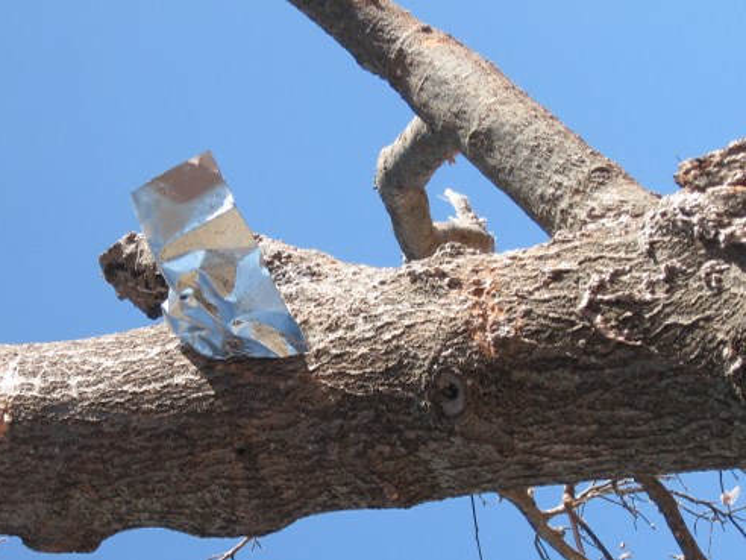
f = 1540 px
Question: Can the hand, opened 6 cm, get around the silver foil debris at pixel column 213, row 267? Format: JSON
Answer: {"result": false}

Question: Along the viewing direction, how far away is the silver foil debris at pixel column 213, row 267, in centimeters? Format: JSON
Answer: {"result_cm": 127.8}

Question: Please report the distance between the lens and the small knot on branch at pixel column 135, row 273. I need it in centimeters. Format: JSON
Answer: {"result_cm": 146.0}

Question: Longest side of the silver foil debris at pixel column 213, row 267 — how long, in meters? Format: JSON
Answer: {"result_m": 0.171}

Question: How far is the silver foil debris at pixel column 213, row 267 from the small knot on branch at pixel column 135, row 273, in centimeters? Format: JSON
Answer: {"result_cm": 19.8}

